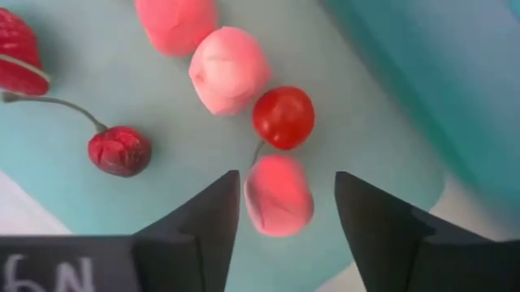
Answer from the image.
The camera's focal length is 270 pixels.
sensor-to-red cherry seen at 284,118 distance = 10.4 cm
3D distance between the red cherry seen at 284,118 and the dark red berry seen at 119,152 = 7.1 cm
depth reading for the dark red berry seen at 119,152 = 11.2 cm
the dark red berry seen at 119,152 width, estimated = 2.6 cm
